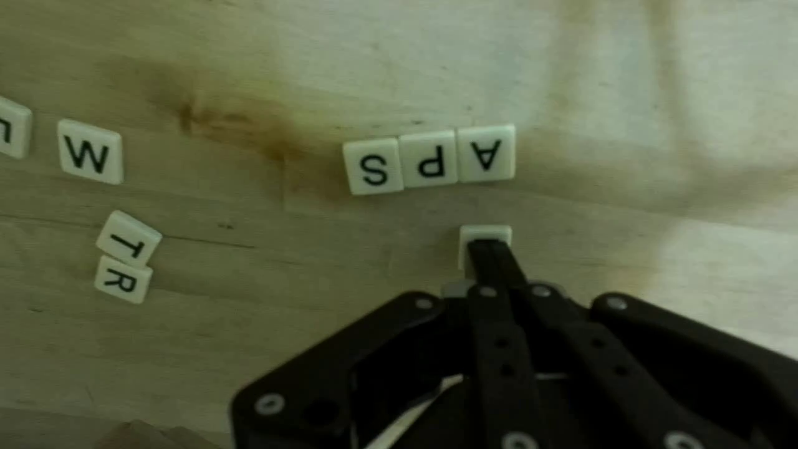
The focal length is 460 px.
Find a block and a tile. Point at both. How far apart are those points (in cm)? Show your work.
Block: at (90, 144), depth ~ 15.2 cm
Tile: at (427, 150), depth ~ 15.2 cm
Gap across the image ~ 11.2 cm
Depth gap = 15.2 - 15.2 = 0.0 cm
Total distance = sqrt(gap across the image**2 + depth gap**2) = sqrt(11.2**2 + 0.0**2) = 11.2 cm
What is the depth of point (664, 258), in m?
0.176
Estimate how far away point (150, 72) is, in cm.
14.3
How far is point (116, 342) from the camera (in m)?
0.207
